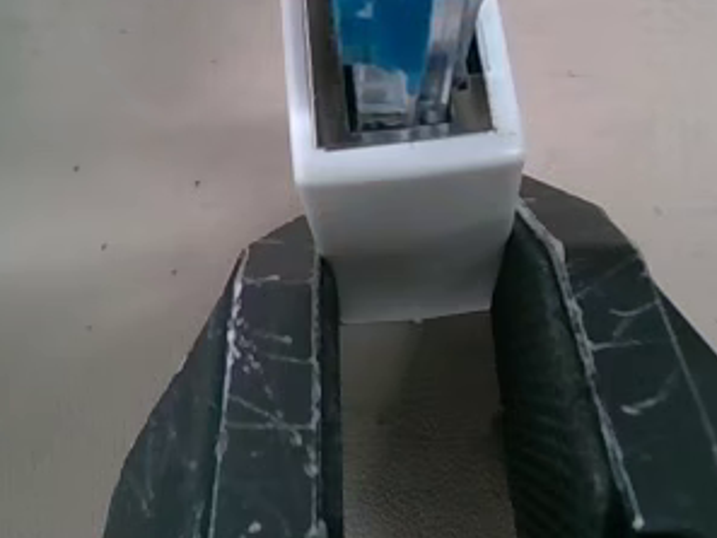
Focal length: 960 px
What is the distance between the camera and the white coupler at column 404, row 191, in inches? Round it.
3 inches

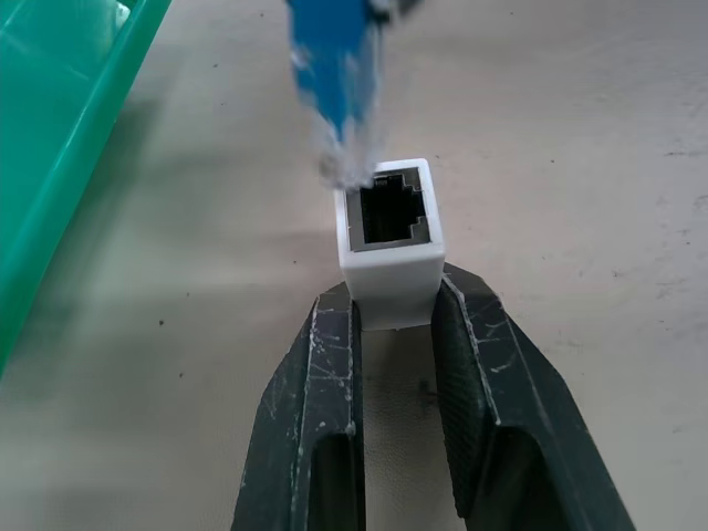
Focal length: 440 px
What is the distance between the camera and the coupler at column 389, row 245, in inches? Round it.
3 inches

